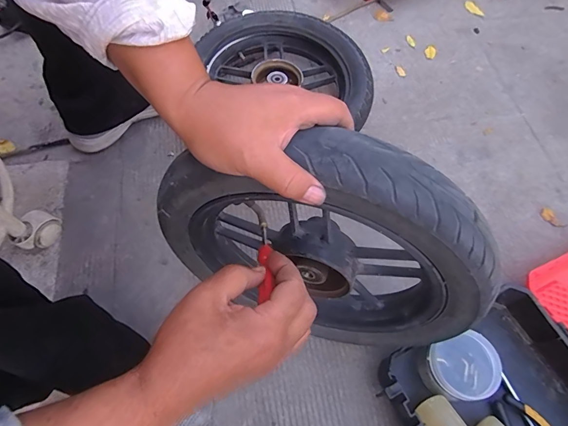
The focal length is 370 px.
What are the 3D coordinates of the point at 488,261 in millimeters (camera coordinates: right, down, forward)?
(159, 38, 289)

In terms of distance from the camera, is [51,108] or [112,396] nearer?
[112,396]

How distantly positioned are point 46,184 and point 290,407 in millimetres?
546

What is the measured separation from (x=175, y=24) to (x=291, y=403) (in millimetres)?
463

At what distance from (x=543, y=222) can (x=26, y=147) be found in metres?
0.940

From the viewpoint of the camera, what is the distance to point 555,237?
2.091ft

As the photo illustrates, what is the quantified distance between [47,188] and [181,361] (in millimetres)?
558

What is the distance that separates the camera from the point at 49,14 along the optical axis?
25.5 centimetres

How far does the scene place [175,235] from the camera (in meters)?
0.404

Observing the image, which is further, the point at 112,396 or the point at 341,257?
the point at 341,257

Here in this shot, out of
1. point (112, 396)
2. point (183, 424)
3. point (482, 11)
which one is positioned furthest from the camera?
point (482, 11)

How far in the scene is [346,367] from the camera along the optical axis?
20.56 inches

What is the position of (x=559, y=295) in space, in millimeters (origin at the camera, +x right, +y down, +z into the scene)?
(423, 126, 571)

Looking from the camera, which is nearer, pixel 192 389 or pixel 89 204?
pixel 192 389

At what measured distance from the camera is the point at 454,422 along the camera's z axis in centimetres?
44.4

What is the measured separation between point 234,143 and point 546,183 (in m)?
0.689

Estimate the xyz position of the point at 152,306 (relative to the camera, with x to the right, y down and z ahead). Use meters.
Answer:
(-0.193, 0.137, 0.547)

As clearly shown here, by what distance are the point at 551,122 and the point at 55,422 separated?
0.927m

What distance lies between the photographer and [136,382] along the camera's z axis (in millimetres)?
230

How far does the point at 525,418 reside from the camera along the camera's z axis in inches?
19.10

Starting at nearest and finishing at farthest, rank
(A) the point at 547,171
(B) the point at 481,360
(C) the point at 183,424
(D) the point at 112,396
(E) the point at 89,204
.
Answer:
(D) the point at 112,396 → (C) the point at 183,424 → (B) the point at 481,360 → (E) the point at 89,204 → (A) the point at 547,171

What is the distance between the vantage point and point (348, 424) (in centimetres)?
48.9

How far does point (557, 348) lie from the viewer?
0.503 meters
